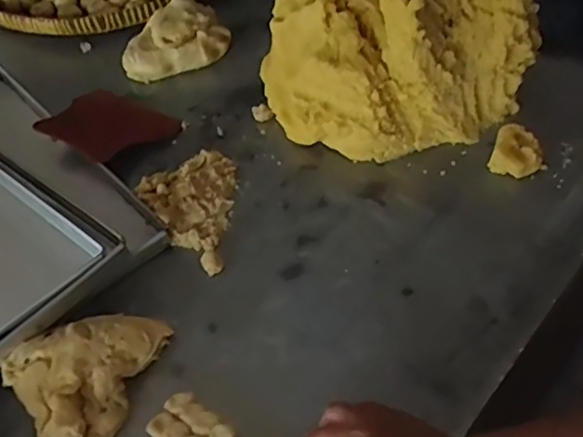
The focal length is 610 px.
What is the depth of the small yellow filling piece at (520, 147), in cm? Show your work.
Opposite edges: (487, 165), (545, 166)
Real size ≈ 6.8 cm
Size in the image = √((545 - 487)² + (166 - 165)²) = 58 px
Distance = focal length × real size / size in the image = 610 × 6.8 / 58 = 71.5 cm
